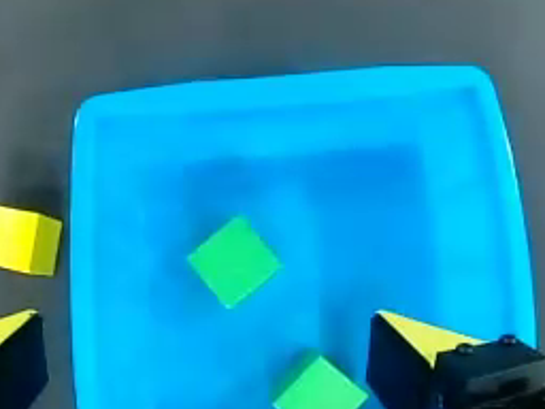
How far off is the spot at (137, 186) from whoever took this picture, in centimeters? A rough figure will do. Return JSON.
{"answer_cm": 22}
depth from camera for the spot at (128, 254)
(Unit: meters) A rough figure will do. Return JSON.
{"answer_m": 0.20}
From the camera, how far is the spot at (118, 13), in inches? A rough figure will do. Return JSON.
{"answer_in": 10}
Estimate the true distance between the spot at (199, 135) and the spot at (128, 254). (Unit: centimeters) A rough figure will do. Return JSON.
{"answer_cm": 6}
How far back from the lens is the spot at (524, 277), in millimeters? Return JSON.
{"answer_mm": 153}
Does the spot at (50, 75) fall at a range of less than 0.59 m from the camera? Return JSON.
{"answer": true}
